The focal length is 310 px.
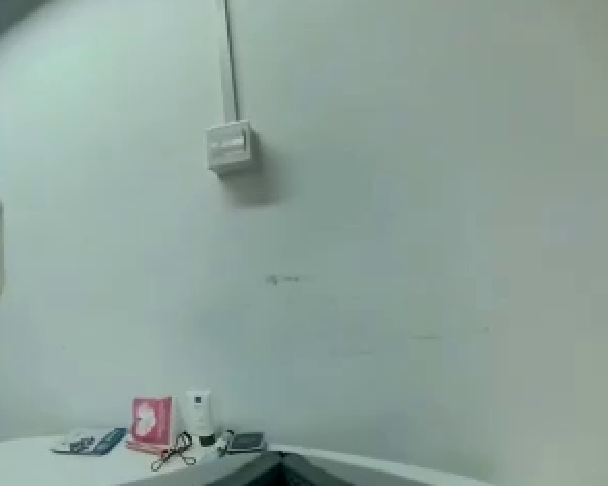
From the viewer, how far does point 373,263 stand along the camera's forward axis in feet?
1.844

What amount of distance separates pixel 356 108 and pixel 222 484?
0.642m

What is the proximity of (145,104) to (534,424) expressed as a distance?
107.8 centimetres

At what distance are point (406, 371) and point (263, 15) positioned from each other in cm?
81.6

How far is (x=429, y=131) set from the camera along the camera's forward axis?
0.584m

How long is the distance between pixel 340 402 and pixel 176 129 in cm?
65.6

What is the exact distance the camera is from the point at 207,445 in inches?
20.02

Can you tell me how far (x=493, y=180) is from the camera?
0.558 meters

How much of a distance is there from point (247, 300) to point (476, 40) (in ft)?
2.408

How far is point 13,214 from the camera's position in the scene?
2.271ft

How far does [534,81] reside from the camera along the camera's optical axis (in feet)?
1.889

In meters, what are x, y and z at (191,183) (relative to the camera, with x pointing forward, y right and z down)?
(0.626, -0.229, -0.128)

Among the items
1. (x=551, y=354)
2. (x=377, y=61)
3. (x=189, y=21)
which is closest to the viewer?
(x=551, y=354)

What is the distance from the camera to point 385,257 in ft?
1.841

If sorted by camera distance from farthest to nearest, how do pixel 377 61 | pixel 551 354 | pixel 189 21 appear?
pixel 189 21, pixel 377 61, pixel 551 354

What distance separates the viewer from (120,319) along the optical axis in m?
0.606

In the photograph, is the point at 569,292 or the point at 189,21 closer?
the point at 569,292

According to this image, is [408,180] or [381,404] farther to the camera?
[408,180]

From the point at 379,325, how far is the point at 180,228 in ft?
1.423

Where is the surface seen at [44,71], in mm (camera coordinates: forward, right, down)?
(749, -768, -567)

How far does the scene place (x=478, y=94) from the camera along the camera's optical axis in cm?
58.4

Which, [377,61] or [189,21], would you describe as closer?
[377,61]

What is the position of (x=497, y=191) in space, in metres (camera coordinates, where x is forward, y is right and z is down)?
(0.554, 0.363, -0.107)
